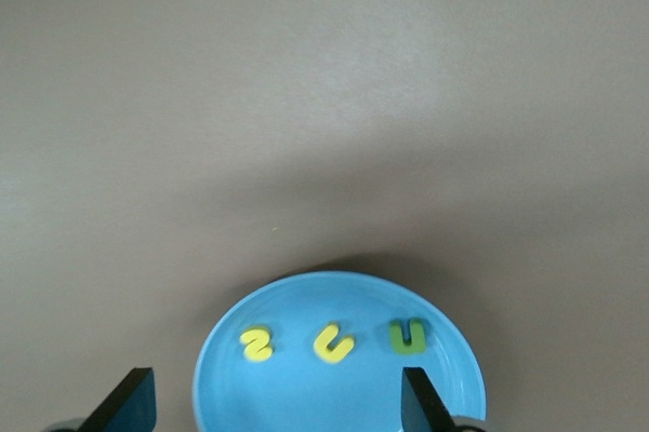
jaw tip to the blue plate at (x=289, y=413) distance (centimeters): 16.5
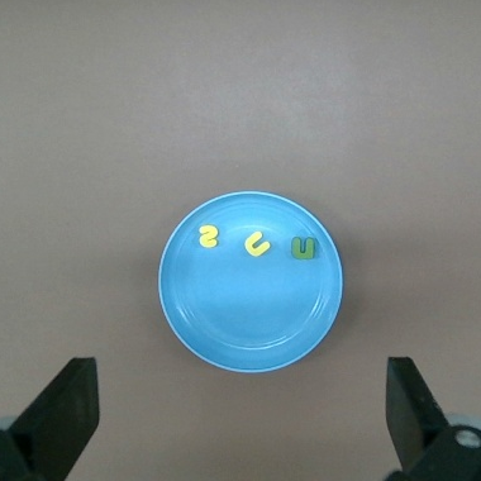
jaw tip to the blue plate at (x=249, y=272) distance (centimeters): 38.5
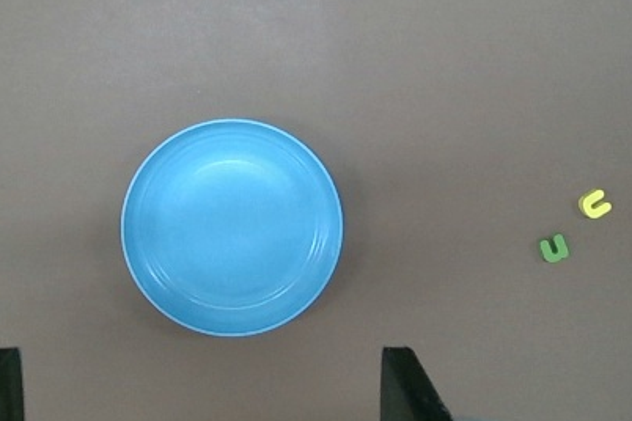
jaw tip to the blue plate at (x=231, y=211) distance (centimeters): 39.9
